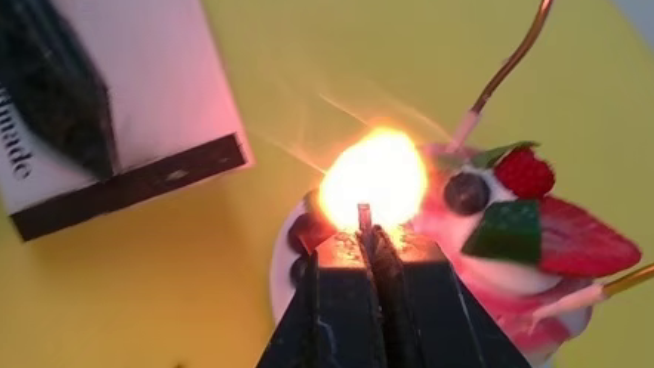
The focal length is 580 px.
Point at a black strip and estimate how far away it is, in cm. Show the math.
Position in the image: (203, 161)
Endpoints: (16, 228), (239, 149)
Apparent size = sqrt((239 - 16)^2 + (228 - 149)^2) = 237 px
True size: about 8.2 cm
Depth = focal length * true size / apparent size = 580 * 8.2 / 237 = 20.1 cm
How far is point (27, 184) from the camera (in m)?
0.191
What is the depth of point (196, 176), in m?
0.196
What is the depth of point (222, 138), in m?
0.192
